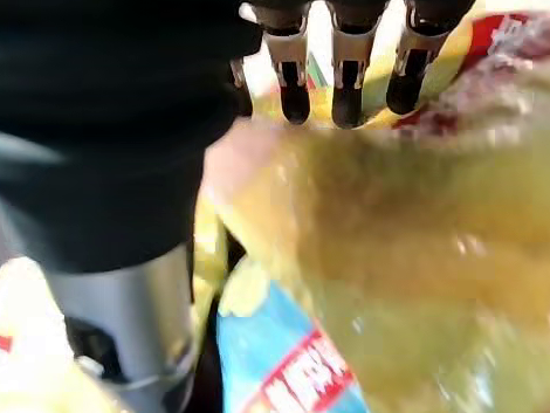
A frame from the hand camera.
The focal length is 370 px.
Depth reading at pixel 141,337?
7.3 cm.
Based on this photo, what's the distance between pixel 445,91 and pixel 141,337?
13.0 cm.
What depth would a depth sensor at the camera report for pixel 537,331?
9.8 cm.
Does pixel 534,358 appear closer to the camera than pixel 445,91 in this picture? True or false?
True.
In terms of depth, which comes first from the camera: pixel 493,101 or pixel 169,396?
Pixel 169,396.
